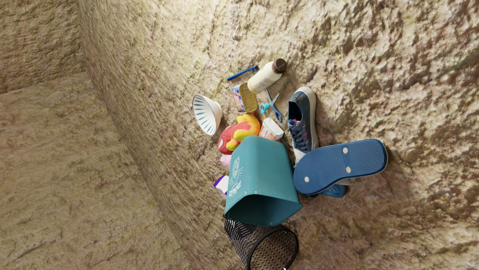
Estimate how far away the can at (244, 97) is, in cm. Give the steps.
Edge pixels: (240, 84), (249, 112)
Real size across the line of sight ≈ 10.0 cm
Size in pixels = √((249 - 240)² + (112 - 84)²) = 29 px
Focal length ≈ 340 px
Distance from the camera = focal length × real size / size in pixels = 340 × 10.0 / 29 = 117.2 cm
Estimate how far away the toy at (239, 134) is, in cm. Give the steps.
Edge pixels: (218, 147), (257, 118)
Real size across the line of sight ≈ 17.6 cm
Size in pixels = √((257 - 218)² + (147 - 118)²) = 49 px
Distance from the camera = focal length × real size / size in pixels = 340 × 17.6 / 49 = 122.1 cm
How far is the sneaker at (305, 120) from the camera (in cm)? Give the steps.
Edge pixels: (300, 87), (303, 155)
Real size across the line of sight ≈ 19.2 cm
Size in pixels = √((303 - 300)² + (155 - 87)²) = 68 px
Distance from the camera = focal length × real size / size in pixels = 340 × 19.2 / 68 = 96.0 cm
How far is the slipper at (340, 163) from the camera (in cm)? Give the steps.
Edge pixels: (293, 179), (385, 147)
Real size across the line of sight ≈ 25.6 cm
Size in pixels = √((385 - 293)² + (179 - 147)²) = 97 px
Distance from the camera = focal length × real size / size in pixels = 340 × 25.6 / 97 = 89.7 cm
